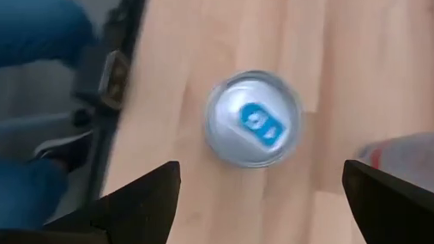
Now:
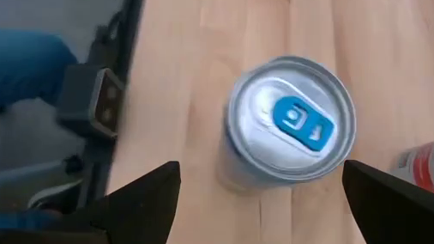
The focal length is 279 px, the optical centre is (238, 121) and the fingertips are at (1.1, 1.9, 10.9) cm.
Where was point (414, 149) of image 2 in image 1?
[375, 143]
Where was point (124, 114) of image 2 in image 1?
[129, 87]
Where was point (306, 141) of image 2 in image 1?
[262, 138]
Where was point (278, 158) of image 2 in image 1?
[239, 150]
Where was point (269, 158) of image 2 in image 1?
[233, 150]
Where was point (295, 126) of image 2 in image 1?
[256, 126]
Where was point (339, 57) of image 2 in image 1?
[326, 51]
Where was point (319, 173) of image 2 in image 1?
[269, 162]
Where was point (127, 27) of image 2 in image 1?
[134, 9]
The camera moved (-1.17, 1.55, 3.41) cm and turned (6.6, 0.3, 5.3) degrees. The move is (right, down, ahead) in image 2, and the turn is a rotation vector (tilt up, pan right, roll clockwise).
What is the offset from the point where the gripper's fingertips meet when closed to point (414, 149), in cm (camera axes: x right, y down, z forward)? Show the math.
In image 1: (375, 143)
Lens distortion: small
Without the rotation = (375, 143) rotated by (-6.6, -0.3, -5.3) degrees = (378, 163)
Parallax in x = 378 − 414 = -36 px
Pixels from centre = 378 − 238 = 140 px
Depth = (focal length × move right − pixels from centre × move ahead) ÷ parallax = (279 × (-1.17) − 140 × 3.41) ÷ (-36) = (-326.43 − 477.4) ÷ (-36) = -803.83 ÷ (-36) = 22.3 cm
Right of the camera = (x − centre x) × depth ÷ focal length = (414 − 238) × 22.3 ÷ 279 = 14.1 cm
Down from the camera = (y − centre y) × depth ÷ focal length = (149 − 121) × 22.3 ÷ 279 = 2.2 cm
From the fingertips = (right, down, depth) − fingertips = (14.1, 2.2, 22.3) − (1.1, 1.9, 10.9) = (13.0, 0.3, 11.4) cm
Would closing now pinch that exact spot? no
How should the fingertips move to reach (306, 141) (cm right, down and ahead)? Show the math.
In image 1: (262, 138)
Lens distortion: small
Without the rotation = (262, 138) rotated by (-6.6, -0.3, -5.3) degrees = (264, 168)
Parallax in x = 264 − 306 = -42 px
Pixels from centre = 264 − 238 = 26 px
Depth = (focal length × move right − pixels from centre × move ahead) ÷ parallax = (279 × (-1.17) − 26 × 3.41) ÷ (-42) = (-326.43 − 88.66) ÷ (-42) = -415.09 ÷ (-42) = 9.9 cm
Right of the camera = (x − centre x) × depth ÷ focal length = (306 − 238) × 9.9 ÷ 279 = 2.4 cm
Down from the camera = (y − centre y) × depth ÷ focal length = (141 − 121) × 9.9 ÷ 279 = 0.7 cm
From the fingertips = (right, down, depth) − fingertips = (2.4, 0.7, 9.9) − (1.1, 1.9, 10.9) = (1.3, -1.2, -1.0) cm
Would closing now pinch that exact spot? maybe
